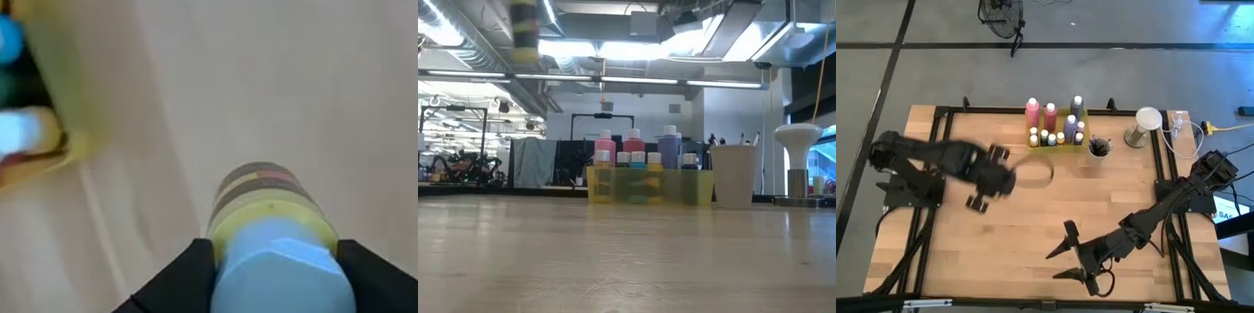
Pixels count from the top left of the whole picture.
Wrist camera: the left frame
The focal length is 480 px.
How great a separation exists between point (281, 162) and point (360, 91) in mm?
78

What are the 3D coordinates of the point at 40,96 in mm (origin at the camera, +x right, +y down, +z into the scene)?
(-129, -46, 374)

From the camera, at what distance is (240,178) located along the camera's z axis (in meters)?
0.156

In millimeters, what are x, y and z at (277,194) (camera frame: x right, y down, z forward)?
(16, 9, 113)

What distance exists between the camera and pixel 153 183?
0.404m

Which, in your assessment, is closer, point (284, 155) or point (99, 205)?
point (284, 155)

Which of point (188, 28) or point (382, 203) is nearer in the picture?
point (382, 203)

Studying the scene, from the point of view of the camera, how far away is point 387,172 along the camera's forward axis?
13.59 inches

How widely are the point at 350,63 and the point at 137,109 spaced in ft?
0.570

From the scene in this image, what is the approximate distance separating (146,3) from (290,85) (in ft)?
0.440

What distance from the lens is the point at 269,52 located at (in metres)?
0.362

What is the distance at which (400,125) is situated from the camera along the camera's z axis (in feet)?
1.112

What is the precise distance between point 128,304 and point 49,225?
395mm

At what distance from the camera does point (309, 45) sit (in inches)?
13.89

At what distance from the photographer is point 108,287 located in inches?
16.92

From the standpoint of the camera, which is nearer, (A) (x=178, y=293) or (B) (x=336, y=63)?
(A) (x=178, y=293)

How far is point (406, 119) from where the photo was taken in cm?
33.7
